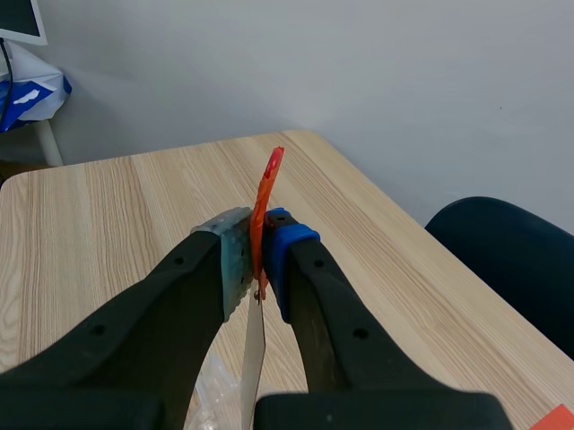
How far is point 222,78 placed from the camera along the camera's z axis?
2.484ft

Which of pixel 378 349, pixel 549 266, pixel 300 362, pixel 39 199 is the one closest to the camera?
pixel 378 349

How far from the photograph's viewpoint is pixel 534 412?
1.195 ft

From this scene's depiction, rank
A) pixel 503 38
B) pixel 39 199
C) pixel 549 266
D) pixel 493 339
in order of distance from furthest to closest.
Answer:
pixel 503 38 > pixel 39 199 > pixel 549 266 > pixel 493 339

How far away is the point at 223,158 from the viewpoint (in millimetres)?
686

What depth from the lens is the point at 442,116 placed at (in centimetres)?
73.9

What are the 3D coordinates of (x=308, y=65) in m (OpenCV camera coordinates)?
(0.034, -0.302, 0.718)

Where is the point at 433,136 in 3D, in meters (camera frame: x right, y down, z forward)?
(0.311, -0.168, 0.771)

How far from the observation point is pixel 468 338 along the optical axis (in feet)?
1.400

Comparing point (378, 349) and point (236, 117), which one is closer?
point (378, 349)

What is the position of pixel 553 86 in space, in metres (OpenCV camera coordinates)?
(0.506, -0.245, 0.670)

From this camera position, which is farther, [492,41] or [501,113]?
[501,113]

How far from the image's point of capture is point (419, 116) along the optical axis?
2.454 feet

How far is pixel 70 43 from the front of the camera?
748 mm

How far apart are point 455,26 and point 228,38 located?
43.3 cm

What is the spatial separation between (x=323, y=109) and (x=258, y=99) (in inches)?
5.68

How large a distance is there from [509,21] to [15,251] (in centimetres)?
86.7

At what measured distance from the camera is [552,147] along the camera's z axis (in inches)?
29.42

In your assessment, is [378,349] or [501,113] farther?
[501,113]

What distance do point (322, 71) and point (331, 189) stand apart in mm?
263

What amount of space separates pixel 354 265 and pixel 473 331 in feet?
0.555

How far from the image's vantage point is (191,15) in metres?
0.685

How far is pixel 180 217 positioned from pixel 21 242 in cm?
21.5
